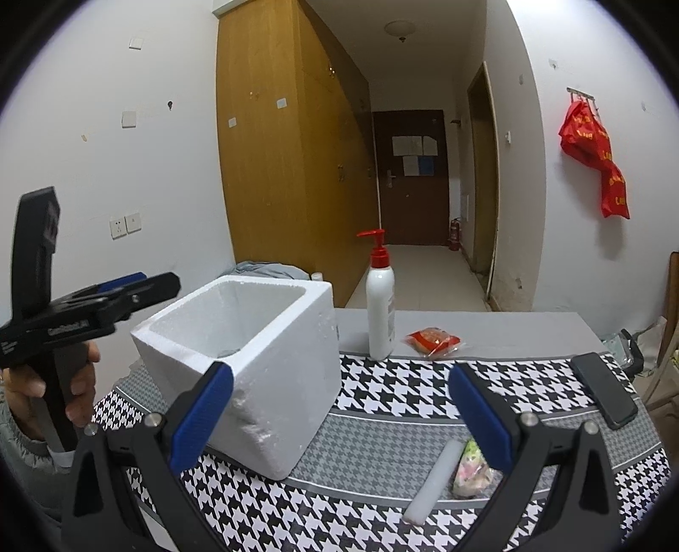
Q: Pixel column 188, row 462 is how far from the camera?
A. 6.0 cm
B. 2.8 cm
A: A
Q: Checking: how far is pixel column 388, row 193 from my camera right now?
A. 200.7 cm
B. 112.2 cm
C. 359.0 cm
D. 62.7 cm
A: C
Q: Which is at a greater distance from the camera, pixel column 321, row 288 or pixel column 395, row 218?
A. pixel column 321, row 288
B. pixel column 395, row 218
A: B
Q: Of pixel column 319, row 345 and pixel column 296, row 122, which sits deeper in the scene?
A. pixel column 319, row 345
B. pixel column 296, row 122
A: B
Q: Range to pixel column 285, row 124?
A. 121.5 cm
B. 71.9 cm
A: A
